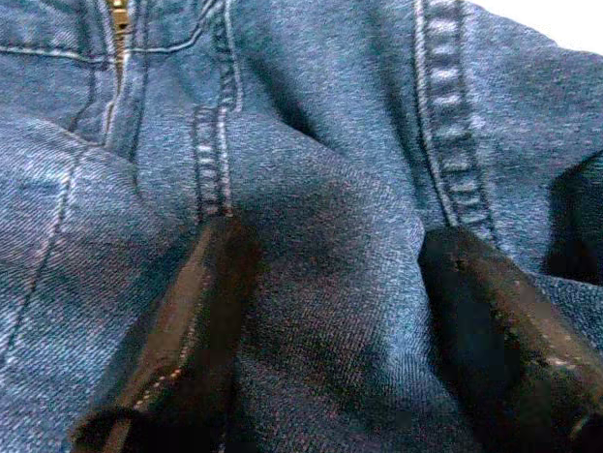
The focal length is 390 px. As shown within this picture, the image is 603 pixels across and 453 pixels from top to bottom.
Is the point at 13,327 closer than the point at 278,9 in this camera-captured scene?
Yes

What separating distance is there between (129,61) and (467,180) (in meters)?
0.12

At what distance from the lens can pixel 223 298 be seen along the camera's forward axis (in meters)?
0.07

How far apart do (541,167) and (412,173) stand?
3.0 cm

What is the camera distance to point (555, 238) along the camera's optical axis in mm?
97

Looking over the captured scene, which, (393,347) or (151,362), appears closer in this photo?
(151,362)

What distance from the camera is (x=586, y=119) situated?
0.289 feet

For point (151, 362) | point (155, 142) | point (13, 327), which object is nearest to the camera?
point (151, 362)

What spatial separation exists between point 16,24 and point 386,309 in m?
0.15

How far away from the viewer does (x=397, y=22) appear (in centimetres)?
9.6

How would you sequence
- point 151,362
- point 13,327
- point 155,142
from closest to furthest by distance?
1. point 151,362
2. point 13,327
3. point 155,142

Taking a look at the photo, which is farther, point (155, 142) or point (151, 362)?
point (155, 142)

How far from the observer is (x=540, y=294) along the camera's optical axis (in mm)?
65

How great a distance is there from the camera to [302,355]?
8.2 centimetres

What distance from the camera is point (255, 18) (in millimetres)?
115

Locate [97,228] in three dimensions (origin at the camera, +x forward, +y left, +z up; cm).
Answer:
(9.0, 4.7, -0.1)

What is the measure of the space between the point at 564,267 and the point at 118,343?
0.349ft

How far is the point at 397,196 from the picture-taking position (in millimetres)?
97

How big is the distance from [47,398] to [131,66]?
105 mm

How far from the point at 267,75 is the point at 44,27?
85 millimetres

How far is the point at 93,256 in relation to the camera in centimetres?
8.8

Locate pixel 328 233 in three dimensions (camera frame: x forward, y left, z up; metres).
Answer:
(0.092, -0.006, -0.002)

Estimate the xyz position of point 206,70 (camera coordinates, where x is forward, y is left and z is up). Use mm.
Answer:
(125, 30, 50)
